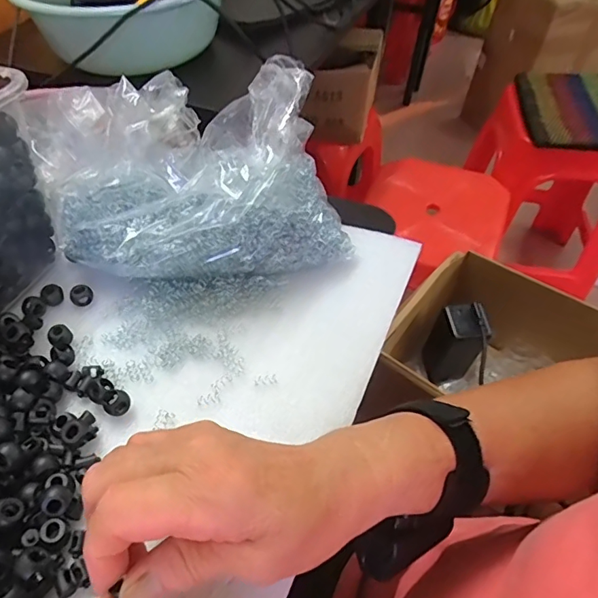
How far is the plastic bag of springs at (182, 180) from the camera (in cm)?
36.6
